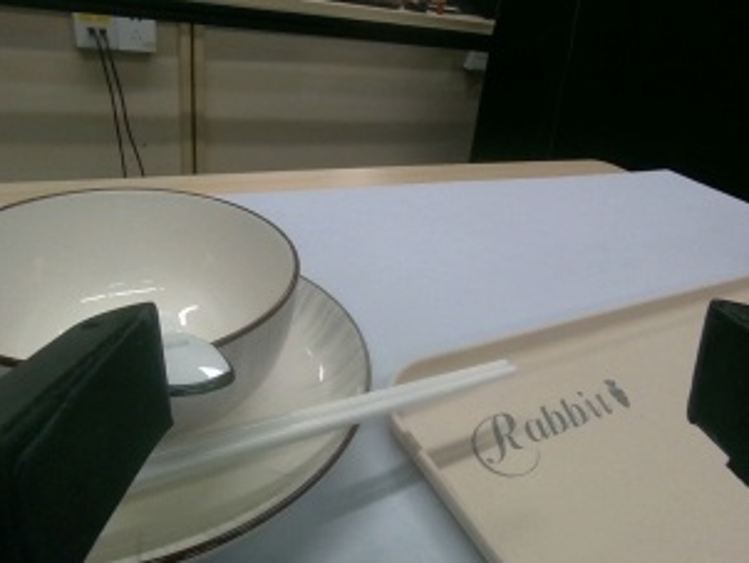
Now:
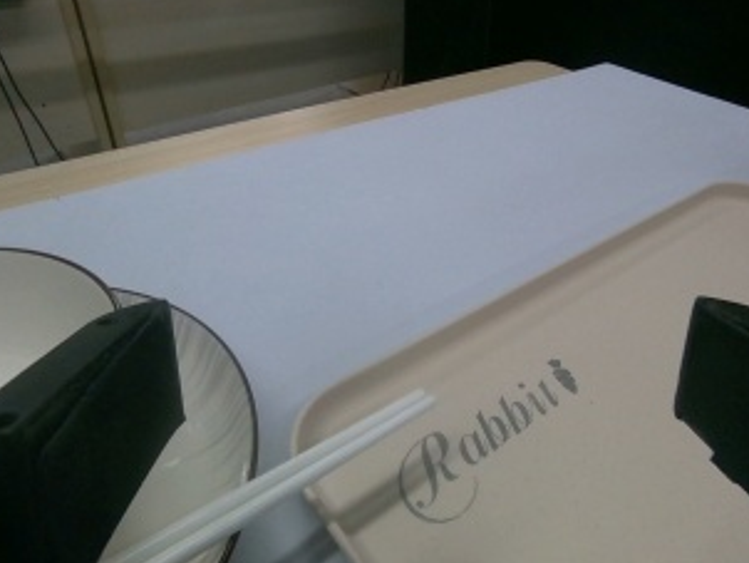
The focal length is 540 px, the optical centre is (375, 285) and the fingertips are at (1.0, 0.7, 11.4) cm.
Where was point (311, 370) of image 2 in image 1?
[400, 350]
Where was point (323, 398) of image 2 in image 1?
[414, 366]
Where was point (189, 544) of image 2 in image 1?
[310, 424]
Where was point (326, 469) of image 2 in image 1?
[424, 400]
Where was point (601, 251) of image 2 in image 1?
[655, 307]
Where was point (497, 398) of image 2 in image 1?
[558, 398]
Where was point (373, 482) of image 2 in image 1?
[450, 438]
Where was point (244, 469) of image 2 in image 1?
[358, 389]
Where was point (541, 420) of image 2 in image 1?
[597, 421]
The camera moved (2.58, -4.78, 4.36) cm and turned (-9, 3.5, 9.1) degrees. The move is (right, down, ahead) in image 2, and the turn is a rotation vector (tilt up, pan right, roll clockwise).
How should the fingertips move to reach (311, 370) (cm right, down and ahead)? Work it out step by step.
Same point in image 1: (400, 350)
Lens distortion: small
Without the rotation = (400, 350) rotated by (9, -3.5, -9.1) degrees = (370, 263)
Disparity in y = 263 − 370 = -107 px
Pixels from centre = 263 − 285 = -22 px
Depth = (focal length × move down − pixels from centre × move ahead) / disparity = (540 × (-4.78) − (-22) × 4.36) / (-107) = (-2581.2 − (-95.92)) / (-107) = -2485.28 / (-107) = 23.2 cm
Right of the camera = (x − centre x) × depth / focal length = (311 − 375) × 23.2 / 540 = -2.7 cm
Down from the camera = (y − centre y) × depth / focal length = (370 − 285) × 23.2 / 540 = 3.7 cm
From the fingertips = (right, down, depth) − fingertips = (-2.7, 3.7, 23.2) − (1.0, 0.7, 11.4) = (-3.7, 3.0, 11.8) cm
Would the fingertips close on that exact spot? no
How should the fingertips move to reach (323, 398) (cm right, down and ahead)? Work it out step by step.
Same point in image 1: (414, 366)
Lens distortion: small
Without the rotation = (414, 366) rotated by (9, -3.5, -9.1) degrees = (386, 276)
Disparity in y = 276 − 398 = -122 px
Pixels from centre = 276 − 285 = -9 px
Depth = (focal length × move down − pixels from centre × move ahead) / disparity = (540 × (-4.78) − (-9) × 4.36) / (-122) = (-2581.2 − (-39.24)) / (-122) = -2541.96 / (-122) = 20.8 cm
Right of the camera = (x − centre x) × depth / focal length = (323 − 375) × 20.8 / 540 = -2.0 cm
Down from the camera = (y − centre y) × depth / focal length = (398 − 285) × 20.8 / 540 = 4.4 cm
From the fingertips = (right, down, depth) − fingertips = (-2.0, 4.4, 20.8) − (1.0, 0.7, 11.4) = (-3.0, 3.7, 9.4) cm
Would the fingertips close on that exact spot? no
